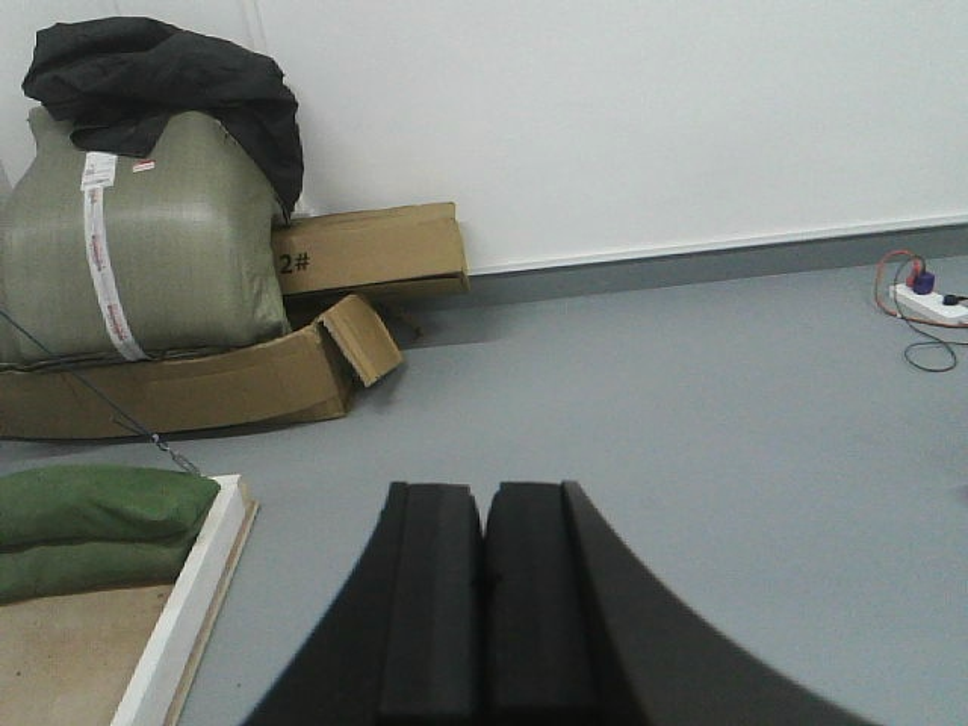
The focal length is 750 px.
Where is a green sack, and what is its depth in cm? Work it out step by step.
Position in the image: (82, 528)
Opposite edges: (109, 466), (109, 586)
Apparent size = 586 - 466 = 120 px
Physical size ≈ 21.4 cm
Distance = focal length × physical size / apparent size = 750 × 21.4 / 120 = 133.7 cm
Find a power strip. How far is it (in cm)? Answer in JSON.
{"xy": [926, 306], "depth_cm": 194.8}
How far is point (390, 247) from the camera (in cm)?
193.1
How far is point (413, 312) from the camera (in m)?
2.290
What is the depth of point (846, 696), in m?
1.022
